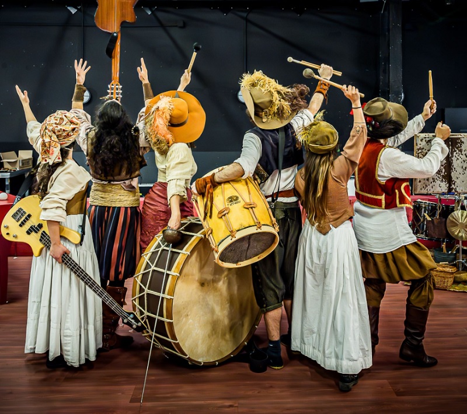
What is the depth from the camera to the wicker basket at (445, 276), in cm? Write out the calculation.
Edge pixels: (444, 264), (444, 289)
Physical size parallel to the image plane ≈ 23.5 cm
Apparent size = 289 − 264 = 25 px
Focal length ≈ 500 px
Distance = focal length × physical size ÷ apparent size = 500 × 23.5 ÷ 25 = 470.0 cm
